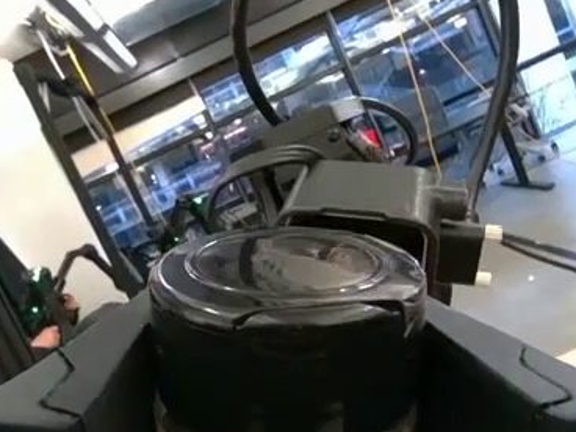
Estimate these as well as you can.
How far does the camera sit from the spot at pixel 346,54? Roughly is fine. 4.6 meters
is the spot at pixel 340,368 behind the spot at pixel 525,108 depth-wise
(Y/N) N
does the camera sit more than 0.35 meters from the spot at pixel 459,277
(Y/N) N
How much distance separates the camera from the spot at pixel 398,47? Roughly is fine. 4.7 meters
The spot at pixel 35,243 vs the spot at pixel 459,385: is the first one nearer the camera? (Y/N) N
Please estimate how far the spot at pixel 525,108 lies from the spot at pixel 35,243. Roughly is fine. 4.3 meters
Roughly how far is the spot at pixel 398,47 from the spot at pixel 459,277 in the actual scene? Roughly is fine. 4.9 meters
